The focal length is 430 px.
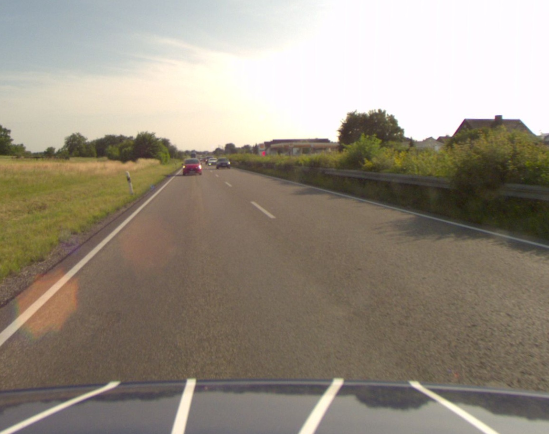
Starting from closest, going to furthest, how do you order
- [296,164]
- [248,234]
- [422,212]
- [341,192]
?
[248,234]
[422,212]
[341,192]
[296,164]

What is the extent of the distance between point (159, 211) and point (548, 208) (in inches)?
382

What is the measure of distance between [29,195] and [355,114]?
63152 mm

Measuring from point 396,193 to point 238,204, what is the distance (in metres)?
5.13

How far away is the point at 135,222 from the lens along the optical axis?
10985 mm

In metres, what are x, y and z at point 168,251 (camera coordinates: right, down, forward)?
(-1.95, 0.61, 7.74)

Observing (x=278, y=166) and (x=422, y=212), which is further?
(x=278, y=166)

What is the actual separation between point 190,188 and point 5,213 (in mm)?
11030

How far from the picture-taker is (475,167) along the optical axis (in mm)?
10765

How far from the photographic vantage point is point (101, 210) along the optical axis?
1306 centimetres

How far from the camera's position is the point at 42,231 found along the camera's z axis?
29.5ft

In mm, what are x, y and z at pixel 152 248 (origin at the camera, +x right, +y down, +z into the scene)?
(-2328, 589, 7964)

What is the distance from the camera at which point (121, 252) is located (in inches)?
300

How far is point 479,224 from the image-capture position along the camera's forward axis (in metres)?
10.3

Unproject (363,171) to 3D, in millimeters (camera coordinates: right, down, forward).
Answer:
(3328, -1886, 18261)

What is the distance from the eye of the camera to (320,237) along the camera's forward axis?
30.0 ft

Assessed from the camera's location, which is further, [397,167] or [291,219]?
[397,167]

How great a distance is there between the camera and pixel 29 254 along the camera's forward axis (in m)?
7.02

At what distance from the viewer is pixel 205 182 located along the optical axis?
26645mm

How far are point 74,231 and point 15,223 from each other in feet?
11.5

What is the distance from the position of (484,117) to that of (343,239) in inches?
3413

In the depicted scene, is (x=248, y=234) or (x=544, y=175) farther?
(x=544, y=175)

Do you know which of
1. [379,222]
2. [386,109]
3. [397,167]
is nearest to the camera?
[379,222]
